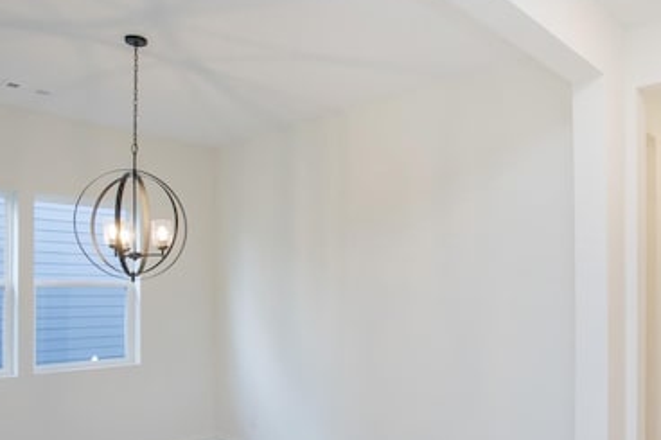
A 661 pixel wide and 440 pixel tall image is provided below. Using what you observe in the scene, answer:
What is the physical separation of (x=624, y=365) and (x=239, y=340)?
11.9 ft

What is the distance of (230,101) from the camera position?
4561 millimetres

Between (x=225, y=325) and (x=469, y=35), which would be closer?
(x=469, y=35)

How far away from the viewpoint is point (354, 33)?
3259mm

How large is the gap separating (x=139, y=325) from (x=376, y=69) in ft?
10.6

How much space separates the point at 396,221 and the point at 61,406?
3.11m

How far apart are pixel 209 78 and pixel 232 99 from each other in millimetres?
440

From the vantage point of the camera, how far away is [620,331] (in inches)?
110

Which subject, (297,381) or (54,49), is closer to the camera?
(54,49)

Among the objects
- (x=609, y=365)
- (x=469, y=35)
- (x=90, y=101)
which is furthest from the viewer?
(x=90, y=101)

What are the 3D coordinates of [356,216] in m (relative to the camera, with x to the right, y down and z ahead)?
(0.21, -0.02, 4.47)

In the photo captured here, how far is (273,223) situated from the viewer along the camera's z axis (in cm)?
524

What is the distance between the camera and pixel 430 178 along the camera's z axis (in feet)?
13.1

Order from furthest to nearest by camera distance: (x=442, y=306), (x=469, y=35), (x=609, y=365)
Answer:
(x=442, y=306) → (x=469, y=35) → (x=609, y=365)

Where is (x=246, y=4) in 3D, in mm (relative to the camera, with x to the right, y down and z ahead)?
(-384, -1028, 3018)

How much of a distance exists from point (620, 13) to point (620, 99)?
0.41m

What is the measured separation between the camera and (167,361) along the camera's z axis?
5.58 meters

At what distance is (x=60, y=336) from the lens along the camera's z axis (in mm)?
5100

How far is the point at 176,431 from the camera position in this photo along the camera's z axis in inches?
219

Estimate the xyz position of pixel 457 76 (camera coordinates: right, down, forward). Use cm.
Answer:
(83, -92, 383)

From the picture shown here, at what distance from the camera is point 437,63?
3633 millimetres

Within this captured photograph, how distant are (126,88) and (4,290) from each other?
6.20ft

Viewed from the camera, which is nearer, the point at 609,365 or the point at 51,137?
the point at 609,365
